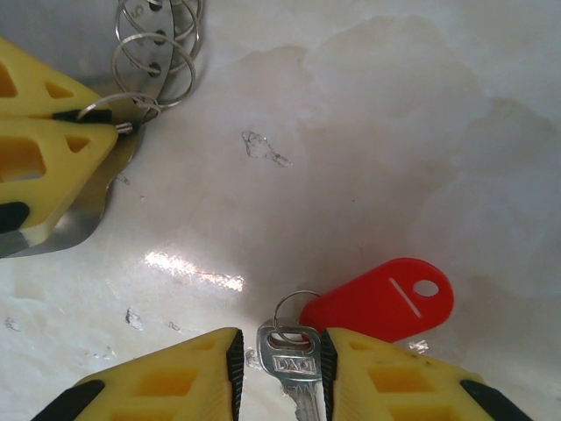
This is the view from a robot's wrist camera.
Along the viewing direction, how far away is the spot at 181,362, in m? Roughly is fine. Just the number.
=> 0.07
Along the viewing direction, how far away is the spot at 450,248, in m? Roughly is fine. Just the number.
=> 0.10
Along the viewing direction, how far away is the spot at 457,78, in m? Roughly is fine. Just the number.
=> 0.09
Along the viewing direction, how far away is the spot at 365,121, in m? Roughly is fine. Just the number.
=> 0.10
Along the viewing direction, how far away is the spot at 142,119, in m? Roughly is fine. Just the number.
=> 0.11
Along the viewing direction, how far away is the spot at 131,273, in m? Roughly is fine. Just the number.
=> 0.12
